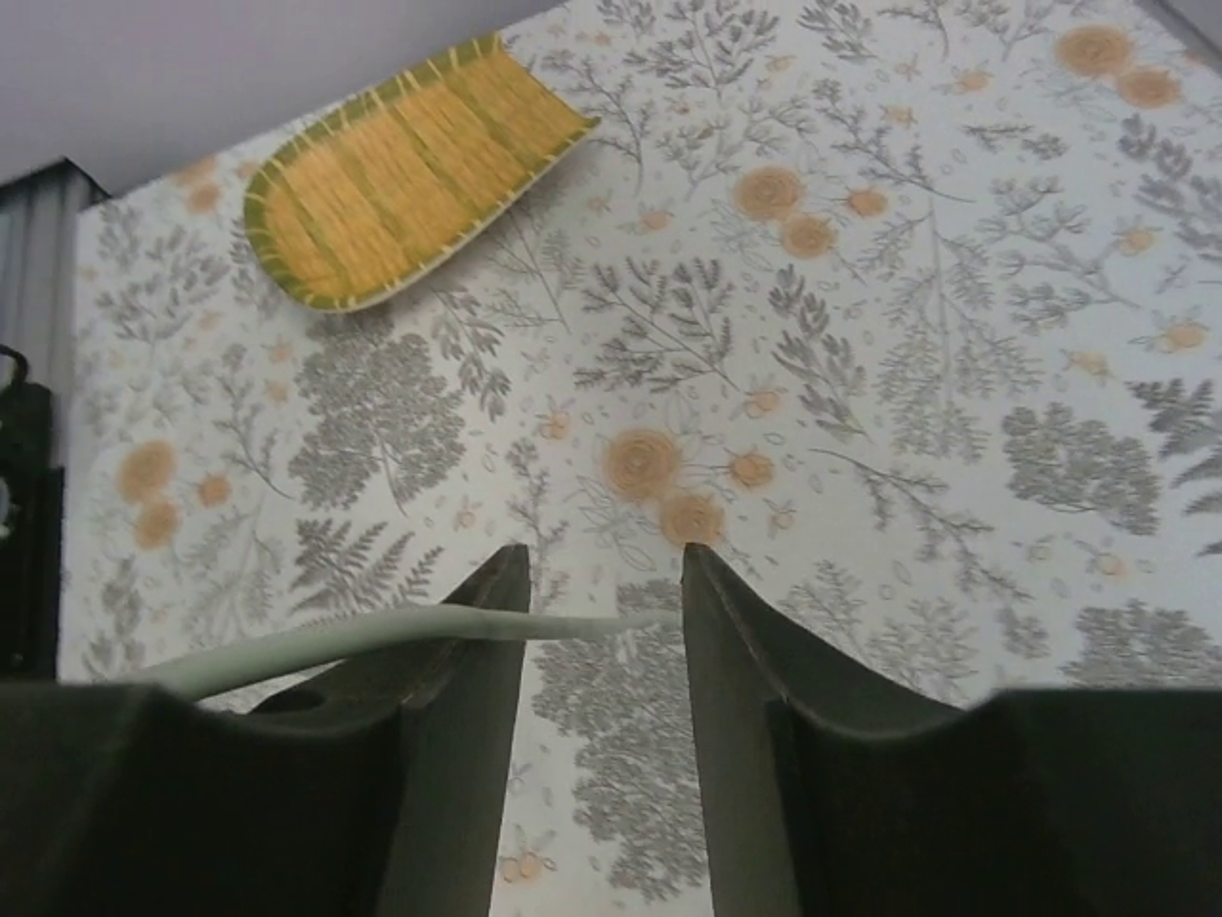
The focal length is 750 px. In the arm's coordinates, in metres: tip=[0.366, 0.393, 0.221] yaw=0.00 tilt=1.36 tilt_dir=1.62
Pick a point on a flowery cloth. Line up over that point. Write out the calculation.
Flowery cloth: at (854, 316)
Spot straight below the gripper: (705, 720)
Gap right in the image ≈ 0.088 m
Gap up in the image ≈ 0.197 m
Image right, in the arm's axes = (cos(yaw), sin(yaw)) = (cos(0.00), sin(0.00)) = (1.000, 0.000)
Image up, in the arm's axes = (-sin(yaw), cos(yaw)) = (0.000, 1.000)
Move = gap right × image right + gap up × image up = 0.088 × (1.000, 0.000) + 0.197 × (0.000, 1.000) = (0.088, 0.197) m
Goal = tip + move = (0.366, 0.393) + (0.088, 0.197) = (0.454, 0.590) m
Length of the move = √(0.088² + 0.197²) = 0.216 m
Lined up already (within 0.02 m)? 0.216 ≥ 0.02, so no
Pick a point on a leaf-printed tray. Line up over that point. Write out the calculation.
Leaf-printed tray: at (384, 186)
Spot straight below the gripper: (705, 720)
Gap right in the image ≈ -0.192 m
Gap up in the image ≈ 0.339 m
Image right, in the arm's axes = (cos(yaw), sin(yaw)) = (cos(0.00), sin(0.00)) = (1.000, 0.000)
Image up, in the arm's axes = (-sin(yaw), cos(yaw)) = (0.000, 1.000)
Move = gap right × image right + gap up × image up = -0.192 × (1.000, 0.000) + 0.339 × (0.000, 1.000) = (-0.192, 0.339) m
Goal = tip + move = (0.366, 0.393) + (-0.192, 0.339) = (0.174, 0.732) m
Length of the move = √((-0.192)² + 0.339²) = 0.390 m
Lined up already (within 0.02 m)? 0.390 ≥ 0.02, so no
